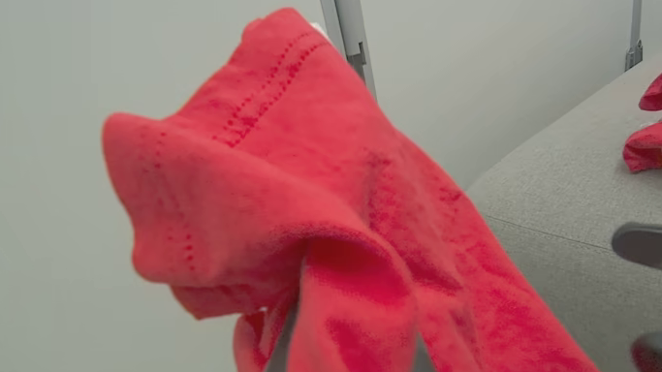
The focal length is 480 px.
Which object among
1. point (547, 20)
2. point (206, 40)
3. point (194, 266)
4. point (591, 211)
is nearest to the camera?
point (194, 266)

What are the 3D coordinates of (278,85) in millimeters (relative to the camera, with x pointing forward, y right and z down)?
(125, -13, -25)

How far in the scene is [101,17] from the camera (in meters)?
0.511

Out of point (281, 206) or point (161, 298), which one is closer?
point (281, 206)

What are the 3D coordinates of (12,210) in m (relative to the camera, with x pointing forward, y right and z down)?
(0.482, -0.315, 0.025)

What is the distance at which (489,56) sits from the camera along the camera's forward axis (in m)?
0.956

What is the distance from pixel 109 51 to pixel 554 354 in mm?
532

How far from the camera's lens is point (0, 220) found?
47.7 centimetres

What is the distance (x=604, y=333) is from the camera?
42.4 cm

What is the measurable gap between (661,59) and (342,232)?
0.928 m

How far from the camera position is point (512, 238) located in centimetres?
50.3

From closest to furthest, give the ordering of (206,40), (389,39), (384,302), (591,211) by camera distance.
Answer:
(384,302), (591,211), (206,40), (389,39)

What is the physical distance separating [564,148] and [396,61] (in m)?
0.324

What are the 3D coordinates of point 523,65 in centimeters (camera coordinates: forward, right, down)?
(104.4, 42.4, -26.5)

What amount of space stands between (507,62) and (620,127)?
0.464 m

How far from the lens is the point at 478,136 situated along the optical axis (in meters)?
0.985

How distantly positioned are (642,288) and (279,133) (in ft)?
1.351

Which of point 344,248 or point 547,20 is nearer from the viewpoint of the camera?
point 344,248

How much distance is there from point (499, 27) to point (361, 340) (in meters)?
1.005

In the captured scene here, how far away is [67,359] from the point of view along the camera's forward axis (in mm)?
532

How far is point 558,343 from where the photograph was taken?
0.107 meters

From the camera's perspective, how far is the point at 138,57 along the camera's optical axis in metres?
0.539

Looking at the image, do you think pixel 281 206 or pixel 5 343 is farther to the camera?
pixel 5 343
